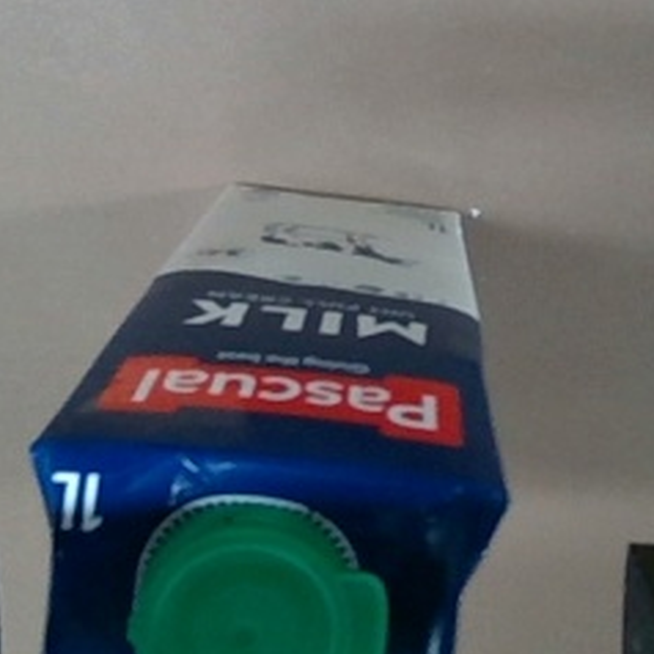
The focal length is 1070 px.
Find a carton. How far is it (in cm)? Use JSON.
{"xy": [287, 413], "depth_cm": 16.8}
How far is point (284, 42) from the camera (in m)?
0.330
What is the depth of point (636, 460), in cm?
35.7
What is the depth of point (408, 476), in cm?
15.5
